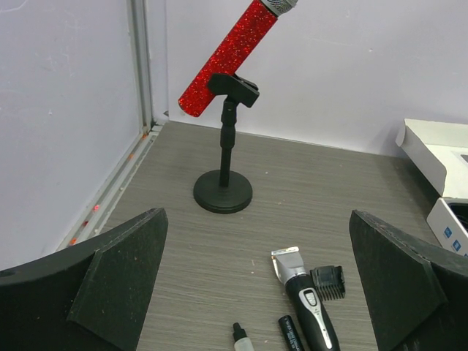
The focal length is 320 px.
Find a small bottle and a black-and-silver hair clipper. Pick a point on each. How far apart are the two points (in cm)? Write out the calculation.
Small bottle: at (240, 336), depth ≈ 38.5 cm
Black-and-silver hair clipper: at (318, 329), depth ≈ 38.2 cm
Difference in the image plane ≈ 9.5 cm
Depth difference = 38.5 - 38.2 = 0.3 cm
Distance = √(difference in the image plane² + depth difference²) = √(9.5² + 0.3²) = 9.5 cm
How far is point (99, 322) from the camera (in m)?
0.088
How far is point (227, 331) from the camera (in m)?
0.401
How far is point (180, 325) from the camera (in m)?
0.398
